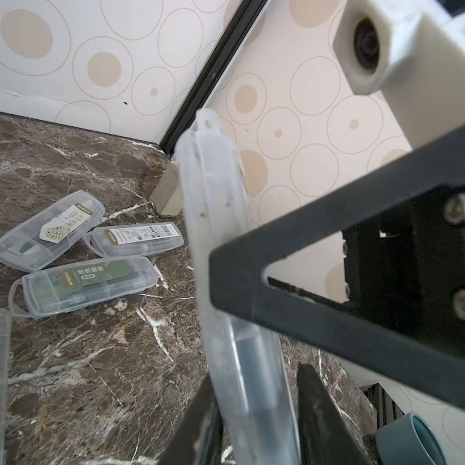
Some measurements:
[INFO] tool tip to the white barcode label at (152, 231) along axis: 27.1 cm.
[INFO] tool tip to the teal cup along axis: 14.5 cm.
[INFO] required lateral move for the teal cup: Right.
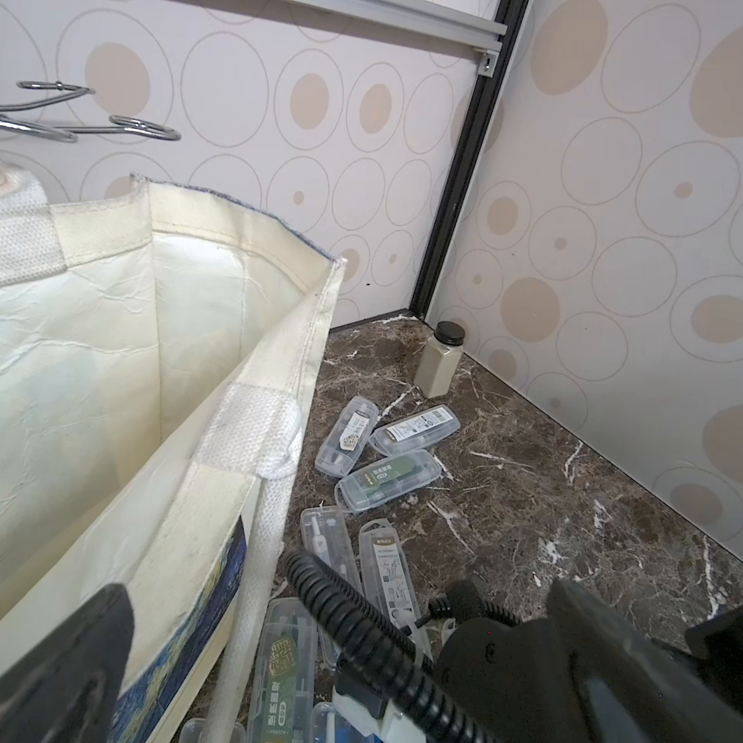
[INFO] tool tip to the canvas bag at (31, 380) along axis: 14.3 cm.
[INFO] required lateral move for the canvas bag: Left.
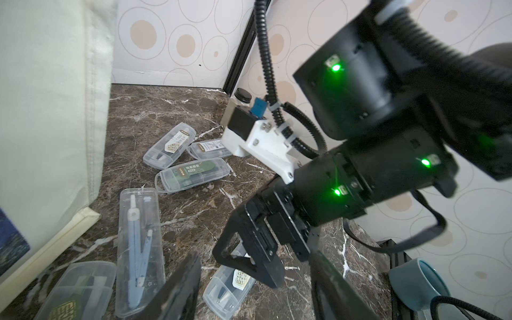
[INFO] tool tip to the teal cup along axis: 15.0 cm.
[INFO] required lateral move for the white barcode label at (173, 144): Left.
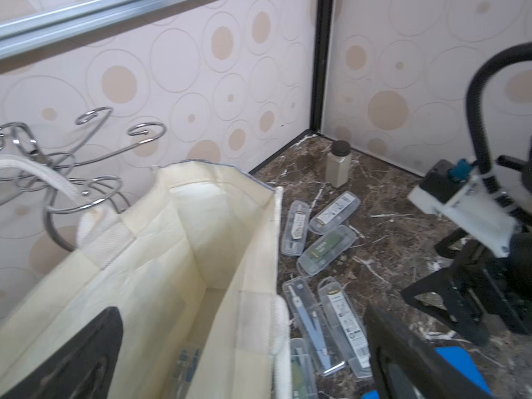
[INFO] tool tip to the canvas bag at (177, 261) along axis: 18.2 cm.
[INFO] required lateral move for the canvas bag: Left.
